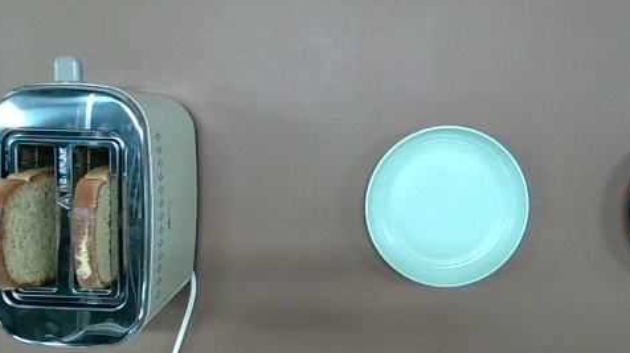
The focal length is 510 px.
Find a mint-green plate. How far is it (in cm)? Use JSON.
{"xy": [448, 195], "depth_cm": 63.9}
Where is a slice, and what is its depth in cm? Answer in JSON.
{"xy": [19, 221], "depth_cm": 44.9}
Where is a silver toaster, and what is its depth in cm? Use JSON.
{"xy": [72, 126], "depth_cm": 46.4}
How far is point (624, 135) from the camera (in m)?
0.632
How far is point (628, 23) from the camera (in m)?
0.620
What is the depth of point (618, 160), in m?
0.635
